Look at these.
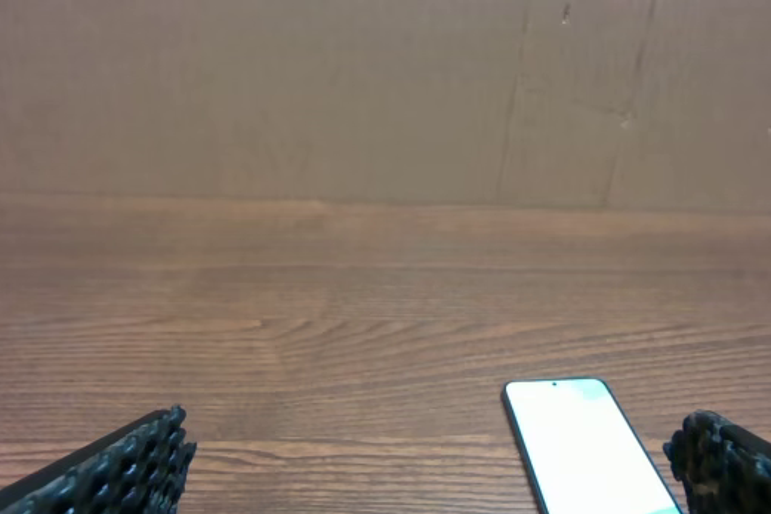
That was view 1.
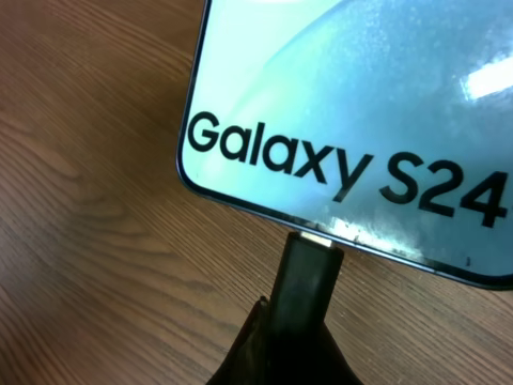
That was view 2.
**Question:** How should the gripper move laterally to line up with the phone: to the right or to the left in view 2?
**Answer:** right

